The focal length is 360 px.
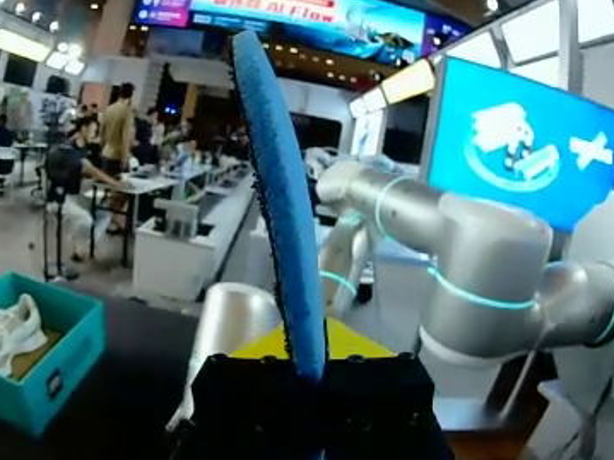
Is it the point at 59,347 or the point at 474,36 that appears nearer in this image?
the point at 59,347

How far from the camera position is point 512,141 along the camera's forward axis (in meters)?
1.379

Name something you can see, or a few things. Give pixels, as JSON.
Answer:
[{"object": "insole", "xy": [286, 277]}]

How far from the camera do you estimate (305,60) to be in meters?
5.685

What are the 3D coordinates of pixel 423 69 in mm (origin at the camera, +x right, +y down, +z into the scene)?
(1817, -2458, 5014)

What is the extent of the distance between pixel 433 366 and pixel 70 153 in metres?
3.105

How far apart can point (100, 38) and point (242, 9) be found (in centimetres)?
267.1

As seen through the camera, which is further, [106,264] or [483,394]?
[106,264]

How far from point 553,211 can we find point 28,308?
199.3 centimetres

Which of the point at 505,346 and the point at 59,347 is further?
the point at 59,347

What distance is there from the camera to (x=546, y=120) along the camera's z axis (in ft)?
4.389

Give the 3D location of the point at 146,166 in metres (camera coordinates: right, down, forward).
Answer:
(-1.948, -0.717, 4.025)

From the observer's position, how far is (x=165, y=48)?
5543 millimetres

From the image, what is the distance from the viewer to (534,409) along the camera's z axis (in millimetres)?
1747

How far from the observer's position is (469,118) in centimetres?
138.7

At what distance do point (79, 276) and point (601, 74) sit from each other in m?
4.623

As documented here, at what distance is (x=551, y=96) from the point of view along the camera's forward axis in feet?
4.299

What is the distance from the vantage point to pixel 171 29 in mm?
5451
